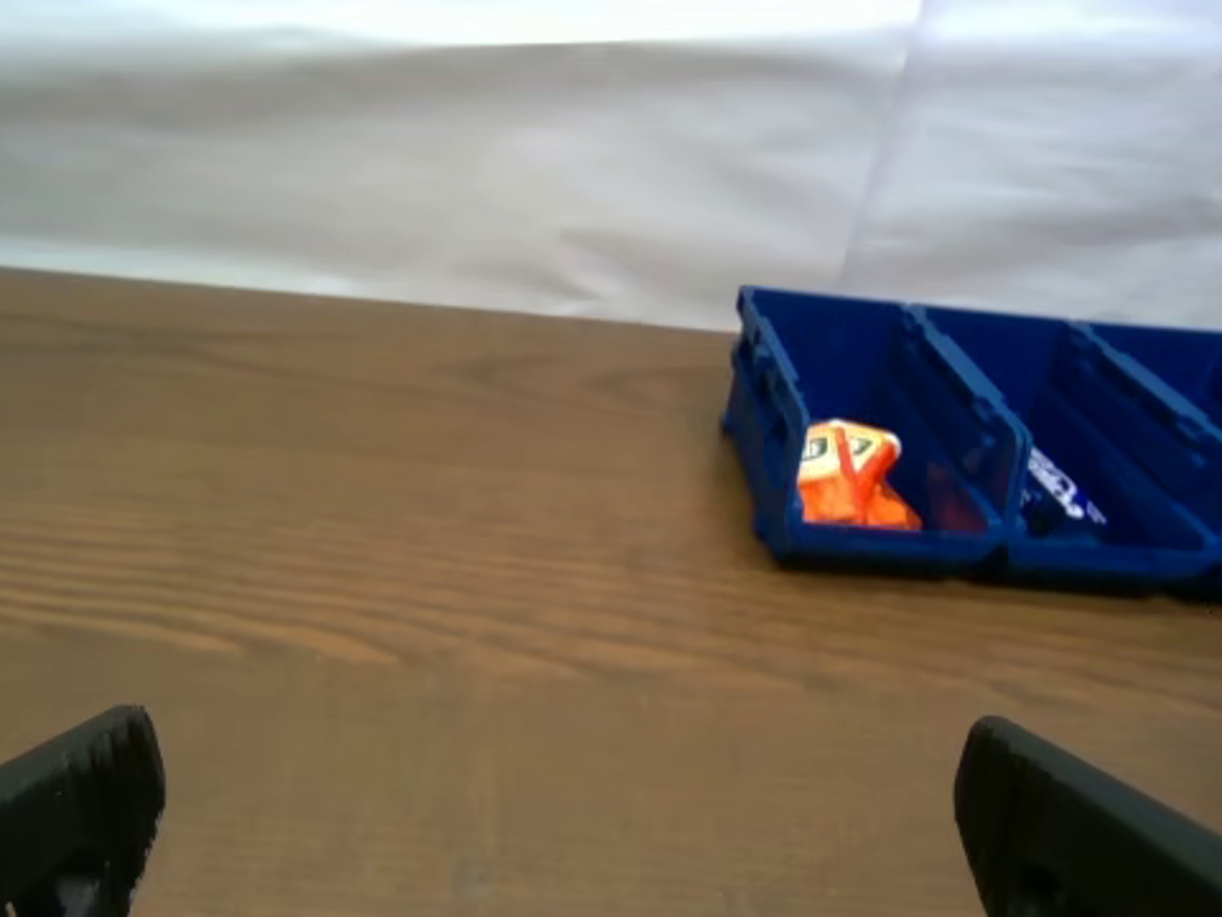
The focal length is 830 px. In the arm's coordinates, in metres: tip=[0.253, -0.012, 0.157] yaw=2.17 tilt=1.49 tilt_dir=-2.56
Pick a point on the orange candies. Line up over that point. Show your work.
Orange candies: at (849, 480)
Where the gripper would land: below the image
Offset right in the image ≈ 0.140 m
Offset up in the image ≈ 0.269 m
Image right, in the arm's axes = (cos(yaw), sin(yaw)) = (cos(2.17), sin(2.17)) = (-0.564, 0.826)
Image up, in the arm's axes = (-sin(yaw), cos(yaw)) = (-0.826, -0.564)
Move = offset right · image right + offset up · image up = 0.140 · (-0.564, 0.826) + 0.269 · (-0.826, -0.564) = (-0.301, -0.036) m
Target = tip + move = (0.253, -0.012) + (-0.301, -0.036) = (-0.048, -0.048) m
Length of the move = √((-0.301)² + (-0.036)²) = 0.303 m
Lined up before the move (within 0.02 m)? 0.303 ≥ 0.02, so no
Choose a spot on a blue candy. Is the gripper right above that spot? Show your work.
Blue candy: at (1060, 490)
Where the gripper would land: below the image
Offset right in the image ≈ 0.255 m
Offset up in the image ≈ 0.294 m
Image right, in the arm's axes = (cos(yaw), sin(yaw)) = (cos(2.17), sin(2.17)) = (-0.564, 0.826)
Image up, in the arm's axes = (-sin(yaw), cos(yaw)) = (-0.826, -0.564)
Move = offset right · image right + offset up · image up = 0.255 · (-0.564, 0.826) + 0.294 · (-0.826, -0.564) = (-0.387, 0.045) m
Target = tip + move = (0.253, -0.012) + (-0.387, 0.045) = (-0.134, 0.033) m
Length of the move = √((-0.387)² + 0.045²) = 0.390 m
Lined up (within 0.02 m)? 0.390 ≥ 0.02, so no
